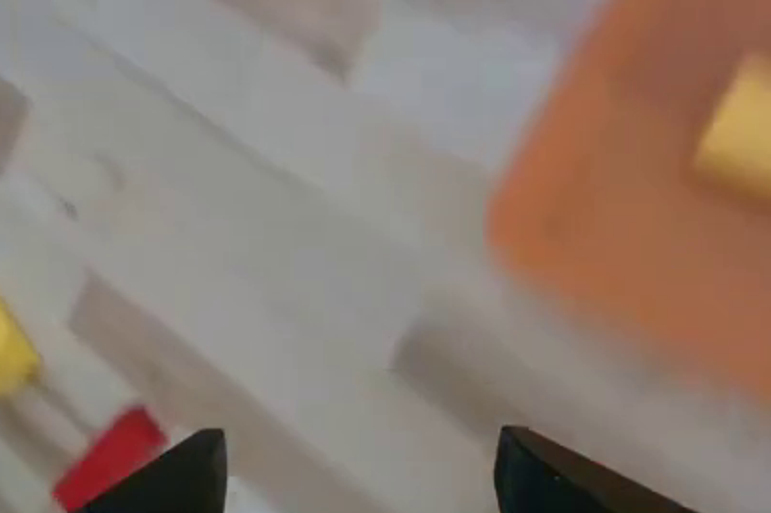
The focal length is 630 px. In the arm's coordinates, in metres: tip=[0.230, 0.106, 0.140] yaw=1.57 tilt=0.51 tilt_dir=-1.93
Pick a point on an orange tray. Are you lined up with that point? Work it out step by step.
Orange tray: pixel (683, 289)
Spot straight below the gripper: (515, 332)
Offset right in the picture ≈ 0.055 m
Offset up in the picture ≈ 0.019 m
Picture right, in the arm's axes = (cos(yaw), sin(yaw)) = (cos(1.57), sin(1.57)) = (0.001, 1.000)
Picture up, in the arm's axes = (-sin(yaw), cos(yaw)) = (-1.000, 0.001)
Move = offset right × picture right + offset up × picture up = 0.055 × (0.001, 1.000) + 0.019 × (-1.000, 0.001) = (-0.019, 0.055) m
Goal = tip + move = (0.230, 0.106) + (-0.019, 0.055) = (0.211, 0.161) m
Distance to move = √((-0.019)² + 0.055²) = 0.058 m
Lined up (within 0.02 m)? 0.058 ≥ 0.02, so no
